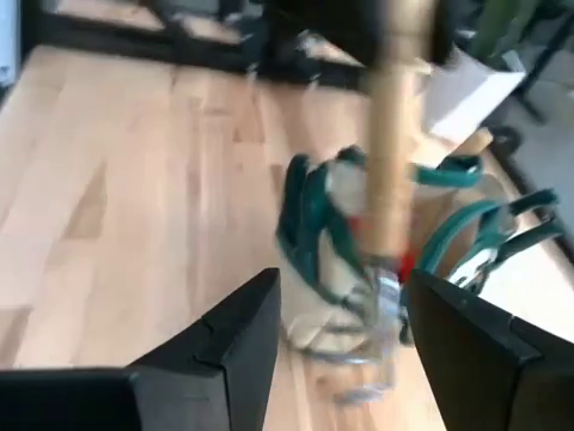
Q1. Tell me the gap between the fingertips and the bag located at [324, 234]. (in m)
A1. 0.165 m.

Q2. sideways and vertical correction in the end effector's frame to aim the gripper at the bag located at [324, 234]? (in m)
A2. 0.003 m to the left; 0.053 m down.

